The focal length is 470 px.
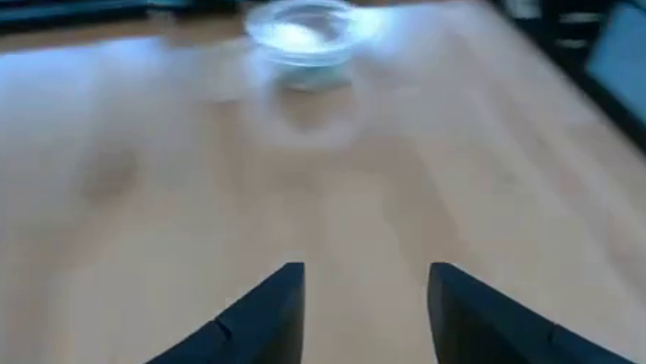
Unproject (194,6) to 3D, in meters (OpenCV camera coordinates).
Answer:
(-0.162, -0.220, 0.593)

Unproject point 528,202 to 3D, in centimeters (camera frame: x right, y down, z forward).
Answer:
(16.2, 1.7, 37.3)

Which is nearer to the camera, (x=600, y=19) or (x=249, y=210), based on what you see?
(x=249, y=210)

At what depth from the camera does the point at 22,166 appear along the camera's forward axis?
39.4cm

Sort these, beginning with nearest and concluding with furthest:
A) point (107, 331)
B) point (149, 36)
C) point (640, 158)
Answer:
point (107, 331)
point (640, 158)
point (149, 36)

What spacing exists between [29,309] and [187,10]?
42.2cm

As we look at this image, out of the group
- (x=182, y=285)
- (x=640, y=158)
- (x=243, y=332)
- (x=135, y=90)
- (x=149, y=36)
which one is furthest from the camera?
(x=149, y=36)

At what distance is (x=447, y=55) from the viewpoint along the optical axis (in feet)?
1.726

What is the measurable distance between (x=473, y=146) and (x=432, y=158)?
41 millimetres

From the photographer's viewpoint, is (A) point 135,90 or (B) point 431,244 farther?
(A) point 135,90

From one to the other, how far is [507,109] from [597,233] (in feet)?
0.507

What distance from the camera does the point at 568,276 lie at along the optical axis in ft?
1.064

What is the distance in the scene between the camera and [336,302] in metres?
0.307

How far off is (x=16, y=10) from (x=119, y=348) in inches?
19.26

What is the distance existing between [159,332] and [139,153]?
0.179m

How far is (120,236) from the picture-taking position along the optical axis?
0.343 m

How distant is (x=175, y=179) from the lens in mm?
385

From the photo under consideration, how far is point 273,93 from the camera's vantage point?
47.3cm

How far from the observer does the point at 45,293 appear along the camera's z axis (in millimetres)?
308

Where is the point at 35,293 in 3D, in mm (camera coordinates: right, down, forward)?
(-196, 76, 307)

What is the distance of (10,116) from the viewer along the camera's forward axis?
44.2 cm

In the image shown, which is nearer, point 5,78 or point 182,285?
point 182,285

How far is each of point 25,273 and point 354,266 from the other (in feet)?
0.762
